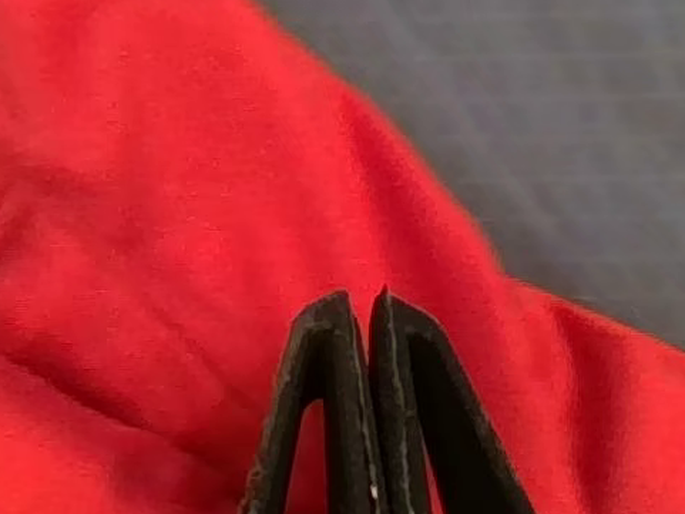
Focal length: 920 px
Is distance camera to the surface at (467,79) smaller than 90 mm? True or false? False
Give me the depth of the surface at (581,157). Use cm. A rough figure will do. Approximately 19 cm
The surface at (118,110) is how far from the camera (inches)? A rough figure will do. Approximately 6 in
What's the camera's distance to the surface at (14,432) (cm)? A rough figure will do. Approximately 14 cm
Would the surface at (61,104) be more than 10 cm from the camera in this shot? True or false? True
